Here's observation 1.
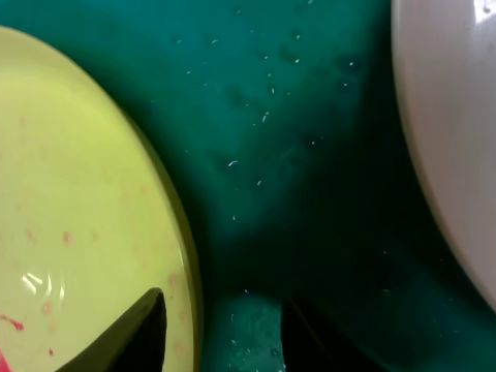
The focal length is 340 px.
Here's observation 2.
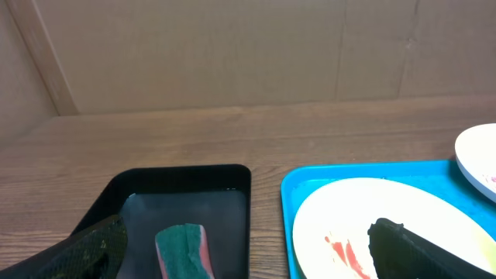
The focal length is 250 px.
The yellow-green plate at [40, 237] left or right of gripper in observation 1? left
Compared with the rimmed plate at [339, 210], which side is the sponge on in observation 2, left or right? left
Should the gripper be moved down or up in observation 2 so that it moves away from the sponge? up
